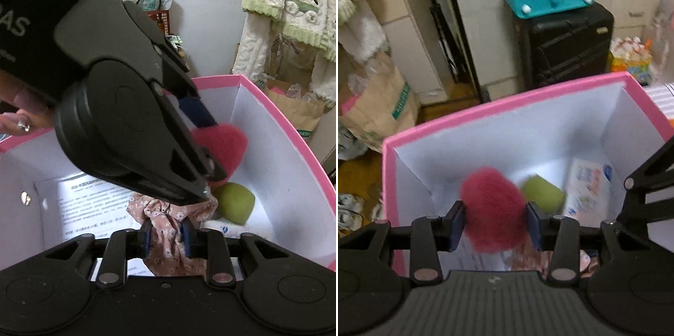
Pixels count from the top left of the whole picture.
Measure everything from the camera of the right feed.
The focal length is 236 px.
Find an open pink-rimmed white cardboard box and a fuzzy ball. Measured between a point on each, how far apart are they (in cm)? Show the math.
Open pink-rimmed white cardboard box: pixel (459, 115), depth ≈ 16.5 cm
Fuzzy ball: pixel (492, 209), depth ≈ 13.9 cm
Difference across the image ≈ 6.5 cm
Depth difference = 16.5 - 13.9 = 2.6 cm
Distance = √(difference across the image² + depth difference²) = √(6.5² + 2.6²) = 7.0 cm
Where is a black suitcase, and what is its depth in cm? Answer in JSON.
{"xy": [566, 46], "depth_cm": 72.8}
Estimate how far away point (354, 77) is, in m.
0.78
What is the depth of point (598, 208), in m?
0.20
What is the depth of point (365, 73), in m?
0.77
